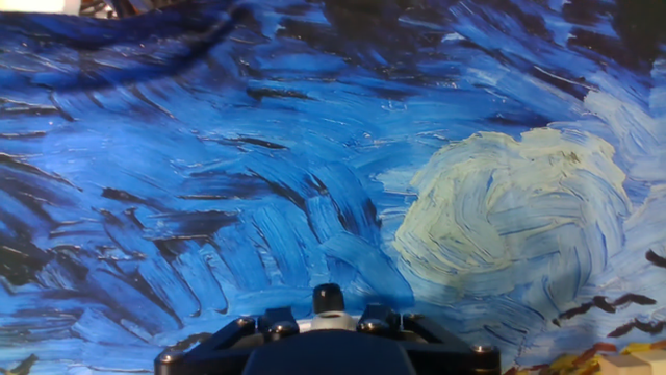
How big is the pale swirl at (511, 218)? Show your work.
Real span ≈ 19.7 cm
Endpoints: (410, 207), (621, 230)
Apparent span = √((621 − 410)² + (230 − 207)²) = 212 px
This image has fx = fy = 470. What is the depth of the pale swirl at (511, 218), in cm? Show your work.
Depth = focal length × real span ÷ apparent span = 470 × 19.7 ÷ 212 = 43.7 cm
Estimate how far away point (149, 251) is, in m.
0.42
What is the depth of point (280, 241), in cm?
42.3
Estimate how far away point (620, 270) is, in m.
0.43
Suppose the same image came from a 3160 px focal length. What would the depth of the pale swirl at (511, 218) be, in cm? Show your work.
Depth = focal length × real span ÷ apparent span = 3160 × 19.7 ÷ 212 = 293.6 cm
